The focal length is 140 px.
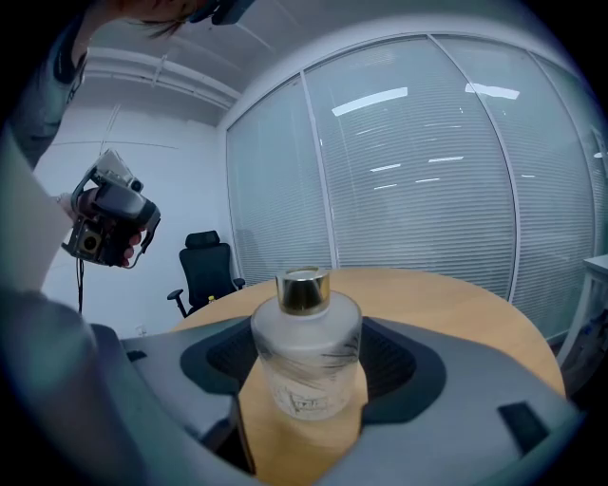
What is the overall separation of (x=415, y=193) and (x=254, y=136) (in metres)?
1.37

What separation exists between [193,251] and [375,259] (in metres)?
1.57

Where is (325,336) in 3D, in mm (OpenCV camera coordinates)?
(9, 44, 62)

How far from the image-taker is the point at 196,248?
1242mm

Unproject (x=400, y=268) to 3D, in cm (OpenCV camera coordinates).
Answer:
(51.0, 12.3, 68.9)

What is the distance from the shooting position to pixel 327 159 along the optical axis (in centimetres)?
81.1

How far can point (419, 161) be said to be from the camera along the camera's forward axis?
1.827ft

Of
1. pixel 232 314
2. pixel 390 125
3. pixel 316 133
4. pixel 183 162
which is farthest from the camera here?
pixel 183 162

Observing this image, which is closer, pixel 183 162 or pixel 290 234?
pixel 290 234

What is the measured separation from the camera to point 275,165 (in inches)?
39.94

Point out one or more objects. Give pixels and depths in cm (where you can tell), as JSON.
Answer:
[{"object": "shiny gold cap", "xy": [304, 290], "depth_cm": 6.8}, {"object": "black office chair", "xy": [204, 262], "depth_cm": 124.1}, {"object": "round wooden table", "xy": [446, 304]}, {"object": "small container", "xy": [306, 365], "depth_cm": 5.9}]

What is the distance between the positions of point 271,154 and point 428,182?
1096mm

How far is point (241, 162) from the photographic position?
4.000 ft

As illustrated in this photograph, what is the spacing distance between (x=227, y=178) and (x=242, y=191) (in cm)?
34.1

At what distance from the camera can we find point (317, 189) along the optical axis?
34.38 inches

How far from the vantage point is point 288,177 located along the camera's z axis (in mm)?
973

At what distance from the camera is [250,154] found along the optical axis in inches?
45.07

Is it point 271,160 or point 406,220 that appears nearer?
point 406,220
